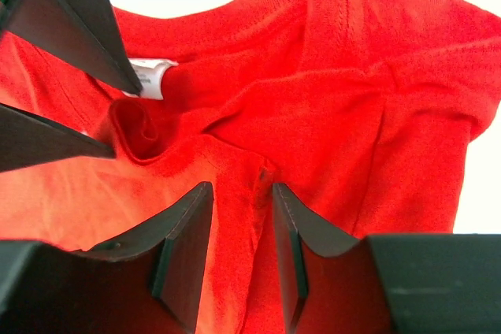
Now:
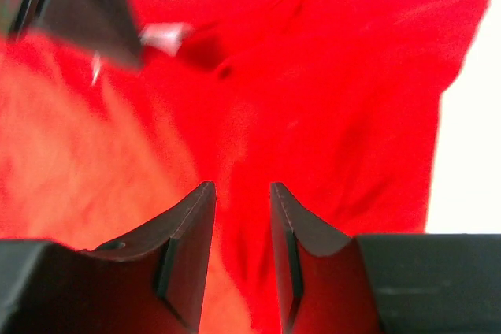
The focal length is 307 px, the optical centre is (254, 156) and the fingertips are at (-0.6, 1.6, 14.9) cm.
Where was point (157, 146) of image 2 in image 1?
[137, 188]
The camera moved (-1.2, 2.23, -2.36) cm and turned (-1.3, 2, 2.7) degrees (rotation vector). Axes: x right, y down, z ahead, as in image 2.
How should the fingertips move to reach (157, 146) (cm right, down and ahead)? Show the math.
Match in image 1: (137, 188)
Lens distortion: small
Without the rotation = (137, 188) rotated by (1.3, -2, -2.7) degrees = (126, 187)
Shift in y = 187 - 146 = 41 px
Pixels from centre = 187 - 156 = 31 px
Depth = (focal length · move down - pixels from centre · move ahead) / shift = (307 · 2.23 - 31 · (-2.36)) / 41 = (684.61 - (-73.16)) / 41 = 757.77 / 41 = 18.5 cm
Right of the camera = (x - centre x) · depth / focal length = (157 - 254) · 18.5 / 307 = -5.8 cm
Down from the camera = (y - centre y) · depth / focal length = (146 - 156) · 18.5 / 307 = -0.6 cm
From the fingertips = (right, down, depth) - fingertips = (-5.8, -0.6, 18.5) - (-0.6, 1.6, 14.9) = (-5.2, -2.2, 3.6) cm
Between the fingers? no
